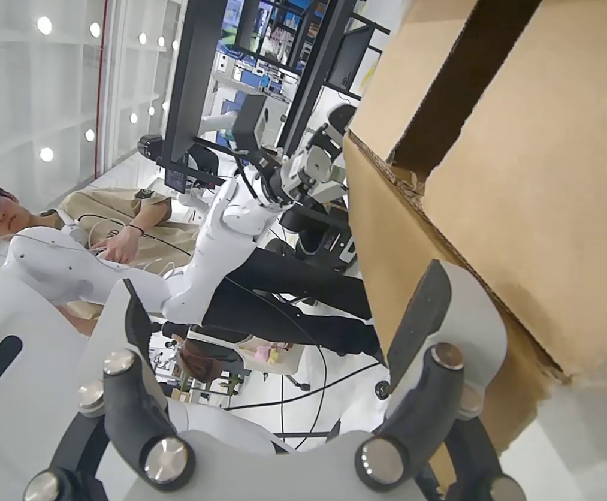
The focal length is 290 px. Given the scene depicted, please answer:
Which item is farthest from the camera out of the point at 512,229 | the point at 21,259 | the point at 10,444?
the point at 21,259

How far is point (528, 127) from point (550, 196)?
0.104ft

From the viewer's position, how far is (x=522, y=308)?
9.8cm

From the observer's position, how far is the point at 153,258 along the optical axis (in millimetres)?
952

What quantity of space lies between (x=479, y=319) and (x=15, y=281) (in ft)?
1.655

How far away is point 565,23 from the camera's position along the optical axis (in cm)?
10.3

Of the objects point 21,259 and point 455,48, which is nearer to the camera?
point 455,48

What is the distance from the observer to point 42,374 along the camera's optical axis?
32.1cm

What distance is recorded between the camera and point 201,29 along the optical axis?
68.5cm

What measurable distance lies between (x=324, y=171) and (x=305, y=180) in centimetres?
3.0

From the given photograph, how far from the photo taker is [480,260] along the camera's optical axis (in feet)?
0.379

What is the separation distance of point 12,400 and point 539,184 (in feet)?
1.580

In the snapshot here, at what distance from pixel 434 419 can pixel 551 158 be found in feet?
0.315

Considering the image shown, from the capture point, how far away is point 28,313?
33.4 centimetres

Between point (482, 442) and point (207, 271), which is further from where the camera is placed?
point (207, 271)

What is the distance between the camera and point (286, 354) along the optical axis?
134.2 cm

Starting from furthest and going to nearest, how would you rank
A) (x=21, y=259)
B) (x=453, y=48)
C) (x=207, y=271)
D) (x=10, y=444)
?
1. (x=207, y=271)
2. (x=21, y=259)
3. (x=10, y=444)
4. (x=453, y=48)

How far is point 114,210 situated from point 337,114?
898 mm

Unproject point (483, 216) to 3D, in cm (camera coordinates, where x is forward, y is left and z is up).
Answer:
(11.9, -7.2, 1.3)

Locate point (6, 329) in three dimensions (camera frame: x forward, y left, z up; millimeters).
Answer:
(301, 346, -94)

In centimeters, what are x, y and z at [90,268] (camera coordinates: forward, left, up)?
(51.9, 40.8, -3.9)

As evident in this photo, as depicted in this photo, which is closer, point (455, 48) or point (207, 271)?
point (455, 48)

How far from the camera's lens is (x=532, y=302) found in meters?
0.096
